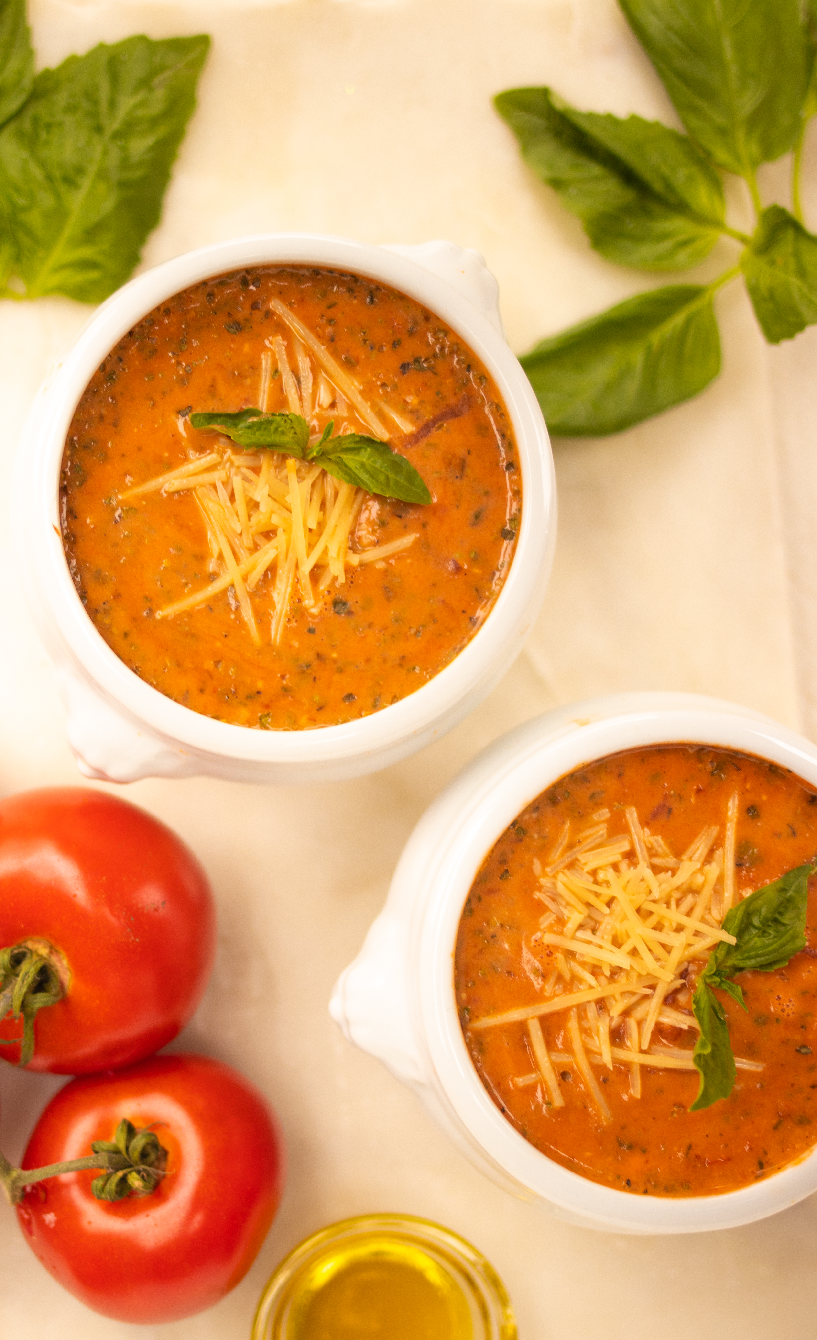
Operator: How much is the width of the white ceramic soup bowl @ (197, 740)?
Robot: 13.0 centimeters
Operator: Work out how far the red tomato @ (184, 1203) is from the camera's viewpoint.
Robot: 40.9 centimeters
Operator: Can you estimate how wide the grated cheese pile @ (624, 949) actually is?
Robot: 6.2 centimeters
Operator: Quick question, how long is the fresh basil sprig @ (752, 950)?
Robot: 6.1 centimeters
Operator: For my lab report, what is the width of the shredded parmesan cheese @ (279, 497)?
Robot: 7.2 centimeters
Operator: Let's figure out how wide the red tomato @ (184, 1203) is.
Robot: 6.8 centimeters
